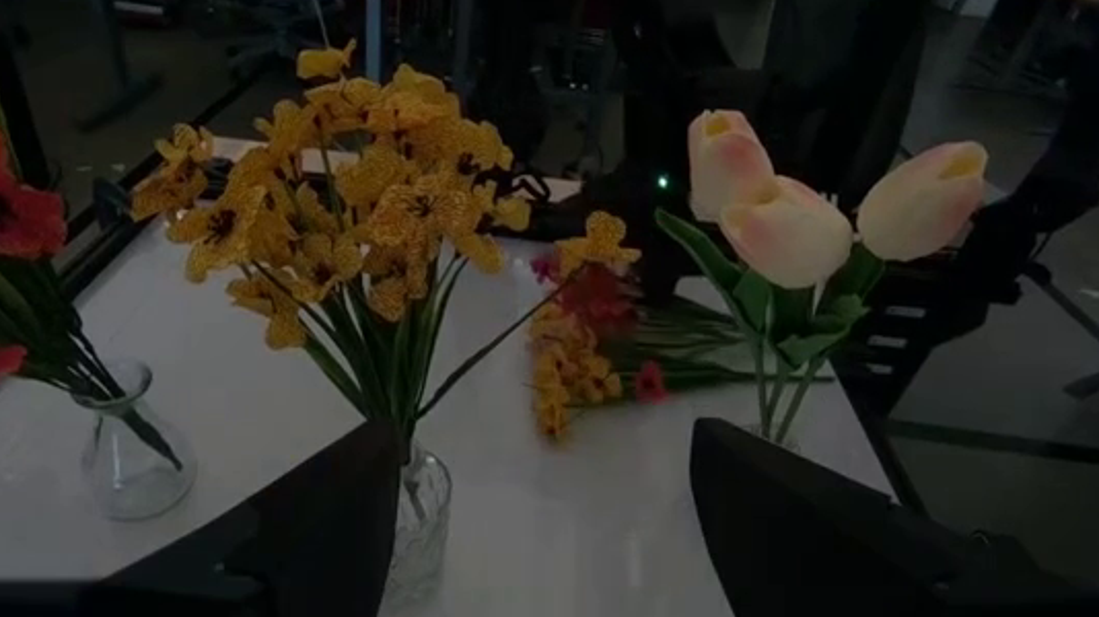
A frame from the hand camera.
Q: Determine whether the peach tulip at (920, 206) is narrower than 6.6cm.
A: yep
